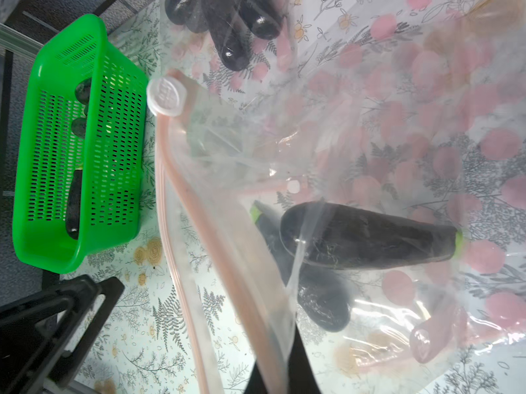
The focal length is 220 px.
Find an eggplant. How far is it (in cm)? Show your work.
Location: (72, 212)
Opposite edges: (71, 237), (75, 169)
Apparent span = √((75 − 71)² + (237 − 169)²) = 68 px
True span ≈ 13.2 cm
Depth = focal length × true span / apparent span = 220 × 13.2 / 68 = 42.7 cm
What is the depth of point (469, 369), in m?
0.187
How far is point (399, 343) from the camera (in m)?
0.210
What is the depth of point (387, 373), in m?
0.212
